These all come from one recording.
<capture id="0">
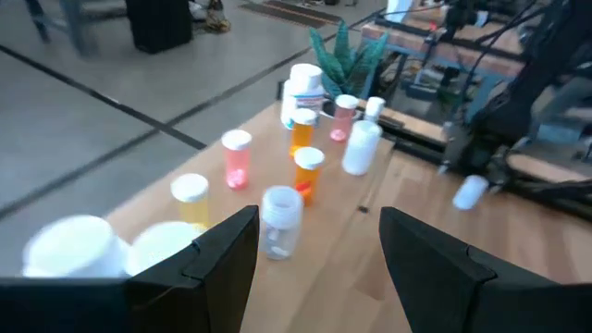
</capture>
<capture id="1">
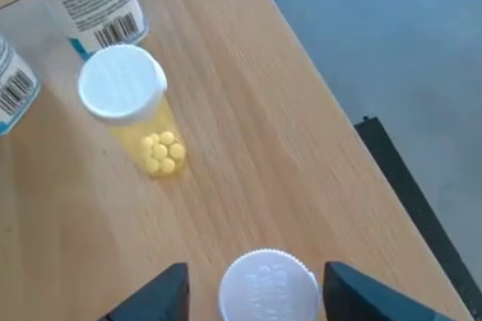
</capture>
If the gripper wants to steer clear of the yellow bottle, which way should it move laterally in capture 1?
Right.

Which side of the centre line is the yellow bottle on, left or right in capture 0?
Left.

